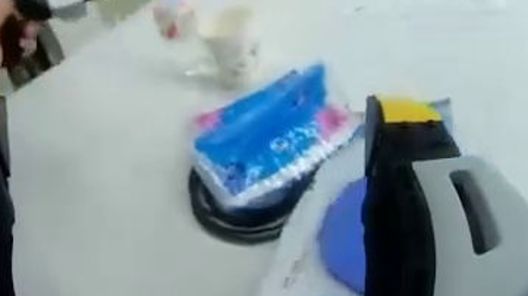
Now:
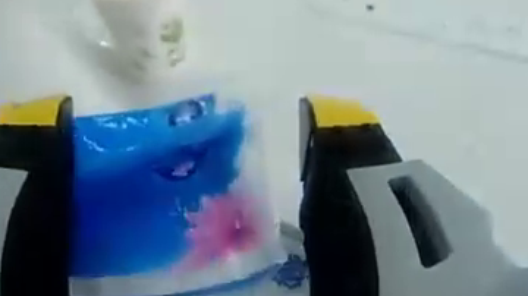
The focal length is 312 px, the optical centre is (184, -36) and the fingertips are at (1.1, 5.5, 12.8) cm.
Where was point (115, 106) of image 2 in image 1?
[230, 99]
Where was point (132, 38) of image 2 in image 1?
[230, 59]
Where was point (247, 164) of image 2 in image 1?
[333, 87]
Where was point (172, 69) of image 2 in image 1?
[257, 72]
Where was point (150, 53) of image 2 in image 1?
[244, 64]
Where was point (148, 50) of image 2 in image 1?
[243, 63]
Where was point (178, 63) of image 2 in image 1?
[258, 68]
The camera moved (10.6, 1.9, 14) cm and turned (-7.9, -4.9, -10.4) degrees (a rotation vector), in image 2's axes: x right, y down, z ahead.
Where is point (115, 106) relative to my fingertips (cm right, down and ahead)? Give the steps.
In image 1: (230, 99)
Lens distortion: too large to triangulate
Estimated depth ≈ 20.7 cm
Right of the camera ≈ -5.0 cm
Down from the camera ≈ 10.4 cm
From the fingertips = (right, down, depth) − fingertips = (-5.0, 10.4, 20.7) − (1.1, 5.5, 12.8) = (-6.1, 4.9, 7.9) cm
Between the fingers? no
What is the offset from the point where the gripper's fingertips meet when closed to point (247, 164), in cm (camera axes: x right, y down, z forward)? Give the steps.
In image 1: (333, 87)
Lens distortion: too large to triangulate
Estimated depth ≈ 14.2 cm
Right of the camera ≈ 3.4 cm
Down from the camera ≈ 10.9 cm
From the fingertips = (right, down, depth) − fingertips = (3.4, 10.9, 14.2) − (1.1, 5.5, 12.8) = (2.3, 5.4, 1.4) cm
Between the fingers? no
